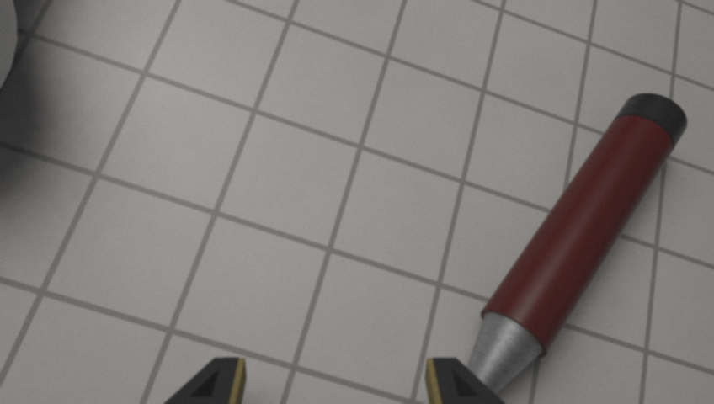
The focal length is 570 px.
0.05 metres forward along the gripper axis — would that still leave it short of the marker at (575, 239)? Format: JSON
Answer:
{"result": false}
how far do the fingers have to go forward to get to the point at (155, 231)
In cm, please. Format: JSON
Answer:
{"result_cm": 3.2}
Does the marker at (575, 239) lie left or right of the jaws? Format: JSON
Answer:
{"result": "right"}
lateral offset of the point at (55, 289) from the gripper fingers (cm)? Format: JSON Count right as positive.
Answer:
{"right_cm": -6.4}
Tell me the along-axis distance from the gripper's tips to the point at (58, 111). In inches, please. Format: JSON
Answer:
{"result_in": 1.9}
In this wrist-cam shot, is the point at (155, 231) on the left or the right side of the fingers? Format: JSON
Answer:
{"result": "left"}
